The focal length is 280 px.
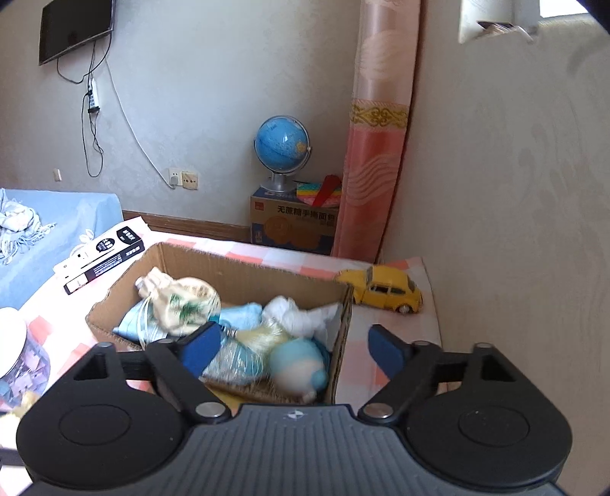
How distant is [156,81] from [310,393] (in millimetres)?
1387

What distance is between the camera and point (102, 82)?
3.264ft

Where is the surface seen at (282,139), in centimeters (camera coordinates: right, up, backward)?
(-4.9, 41.9, -91.3)

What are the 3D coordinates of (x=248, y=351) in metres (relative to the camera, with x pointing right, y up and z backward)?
(-0.043, -0.080, -0.242)

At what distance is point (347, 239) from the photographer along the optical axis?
831 mm

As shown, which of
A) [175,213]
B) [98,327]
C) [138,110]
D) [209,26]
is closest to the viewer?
[98,327]

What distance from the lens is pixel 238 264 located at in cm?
29.3

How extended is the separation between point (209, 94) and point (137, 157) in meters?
0.54

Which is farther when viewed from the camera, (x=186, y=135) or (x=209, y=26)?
(x=186, y=135)

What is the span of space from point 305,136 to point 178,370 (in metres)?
0.99

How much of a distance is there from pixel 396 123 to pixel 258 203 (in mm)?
575

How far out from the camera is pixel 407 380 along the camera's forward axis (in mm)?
69

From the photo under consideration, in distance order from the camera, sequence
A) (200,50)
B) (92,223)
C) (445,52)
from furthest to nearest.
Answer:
1. (200,50)
2. (92,223)
3. (445,52)

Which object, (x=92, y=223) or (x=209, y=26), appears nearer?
(x=92, y=223)

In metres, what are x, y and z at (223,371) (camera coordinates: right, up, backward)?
(-0.064, -0.095, -0.227)

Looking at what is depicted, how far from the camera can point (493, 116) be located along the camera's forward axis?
227 millimetres

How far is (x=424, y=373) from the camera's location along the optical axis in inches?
2.83

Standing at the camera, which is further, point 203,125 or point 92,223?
point 203,125

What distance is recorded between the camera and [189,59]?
3.046ft

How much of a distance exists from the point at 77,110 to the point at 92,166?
0.37 meters

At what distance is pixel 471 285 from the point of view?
0.26 m

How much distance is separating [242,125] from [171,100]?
37.4cm

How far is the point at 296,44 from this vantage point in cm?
85.6
